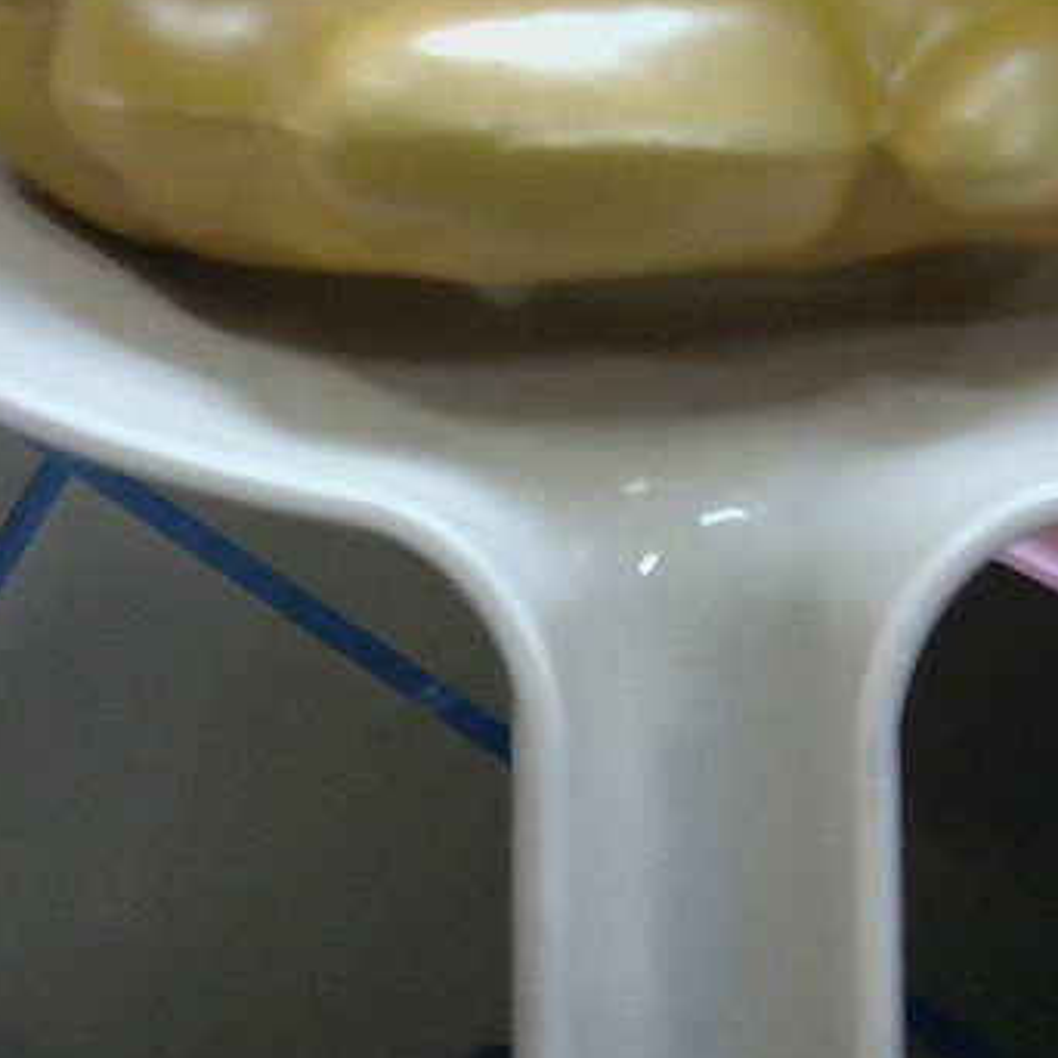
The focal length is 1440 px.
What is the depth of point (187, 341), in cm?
13.6
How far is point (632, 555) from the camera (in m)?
0.125
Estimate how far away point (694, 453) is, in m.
0.134
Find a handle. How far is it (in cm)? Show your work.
Position in the image: (709, 694)
Endpoints: (516, 780), (897, 826)
Span in the image = √((897 − 516)² + (826 − 780)²) = 384 px
Actual span ≈ 3.0 cm
Distance from the camera = focal length × actual span ÷ span in the image = 1440 × 3.0 ÷ 384 = 11.2 cm
